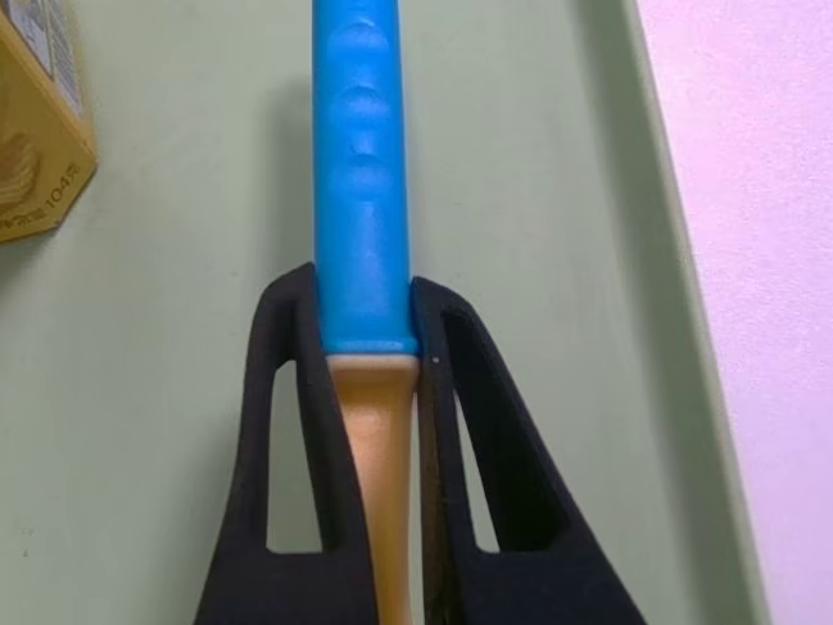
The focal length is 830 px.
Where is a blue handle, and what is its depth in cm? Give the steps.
Position in the image: (361, 216)
Opposite edges: (313, 144), (403, 139)
Size in the image = sqrt((403 - 313)^2 + (144 - 139)^2) = 90 px
Physical size ≈ 1.6 cm
Depth = focal length * physical size / size in the image = 830 * 1.6 / 90 = 14.8 cm
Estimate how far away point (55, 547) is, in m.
0.151
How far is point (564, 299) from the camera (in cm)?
15.8
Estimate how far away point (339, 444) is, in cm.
11.6
